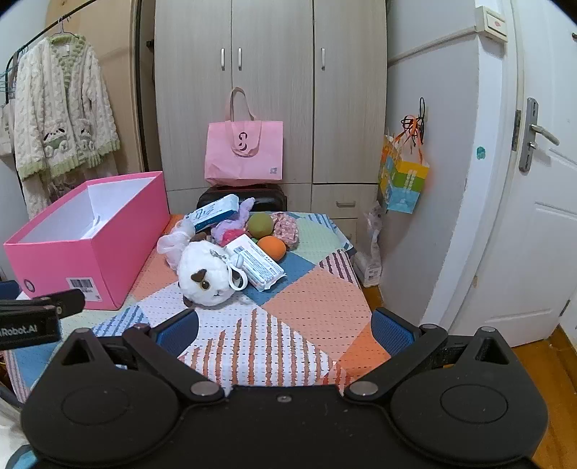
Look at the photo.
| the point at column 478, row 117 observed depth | 50.0 centimetres |
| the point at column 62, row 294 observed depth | 13.9 centimetres |
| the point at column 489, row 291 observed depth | 73.5 centimetres |
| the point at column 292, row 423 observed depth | 4.6 centimetres |
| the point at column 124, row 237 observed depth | 33.1 centimetres |
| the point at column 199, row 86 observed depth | 95.9 centimetres |
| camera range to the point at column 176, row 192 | 119.7 centimetres |
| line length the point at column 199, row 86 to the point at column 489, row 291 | 139.2 centimetres |
